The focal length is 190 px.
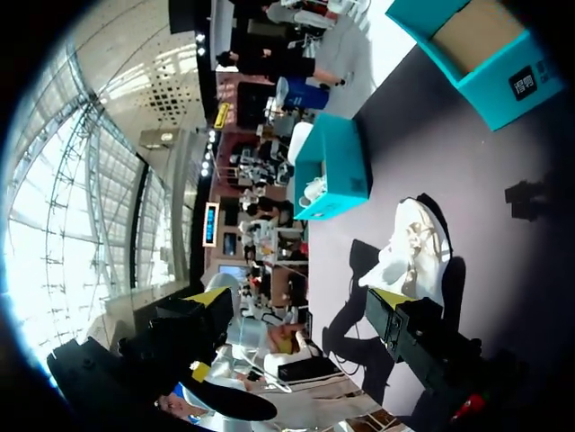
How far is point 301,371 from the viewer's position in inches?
49.00

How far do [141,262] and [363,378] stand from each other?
271.54 inches

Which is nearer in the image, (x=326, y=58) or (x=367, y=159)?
(x=367, y=159)

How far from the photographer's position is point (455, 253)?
25.4 centimetres

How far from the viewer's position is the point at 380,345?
0.409 m

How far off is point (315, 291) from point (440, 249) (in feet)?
2.459

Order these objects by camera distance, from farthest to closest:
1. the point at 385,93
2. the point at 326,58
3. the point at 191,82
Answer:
1. the point at 191,82
2. the point at 326,58
3. the point at 385,93

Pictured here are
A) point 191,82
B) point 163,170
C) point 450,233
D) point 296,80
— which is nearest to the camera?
point 450,233

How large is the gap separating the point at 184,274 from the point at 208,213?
2747 mm

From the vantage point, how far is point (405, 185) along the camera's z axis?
395mm

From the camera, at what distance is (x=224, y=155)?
6347mm

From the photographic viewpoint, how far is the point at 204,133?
6090 millimetres

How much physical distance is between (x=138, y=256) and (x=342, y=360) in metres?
6.728

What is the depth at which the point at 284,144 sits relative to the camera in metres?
3.810

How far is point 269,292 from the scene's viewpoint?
2.940 m

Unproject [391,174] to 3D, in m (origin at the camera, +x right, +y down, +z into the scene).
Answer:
(0.238, -0.123, 0.444)

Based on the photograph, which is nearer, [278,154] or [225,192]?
[278,154]

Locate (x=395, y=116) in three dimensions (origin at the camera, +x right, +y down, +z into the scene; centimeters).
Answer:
(25.6, -28.0, 40.5)

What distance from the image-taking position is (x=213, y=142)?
6269 mm

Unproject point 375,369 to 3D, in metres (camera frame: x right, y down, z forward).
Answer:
(0.220, 0.435, 0.399)

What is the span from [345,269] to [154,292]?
23.087 feet

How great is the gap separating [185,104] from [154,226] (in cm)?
454.4

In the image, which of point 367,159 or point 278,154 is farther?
point 278,154
